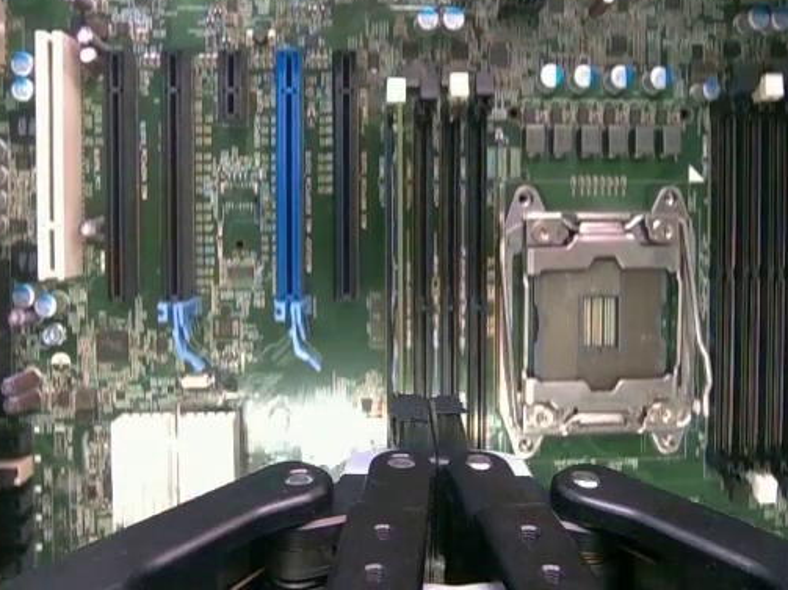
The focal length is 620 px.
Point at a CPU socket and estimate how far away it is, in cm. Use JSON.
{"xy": [602, 316], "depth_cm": 23.3}
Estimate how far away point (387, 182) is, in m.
0.231
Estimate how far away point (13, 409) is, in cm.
21.5
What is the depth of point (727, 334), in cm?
23.6
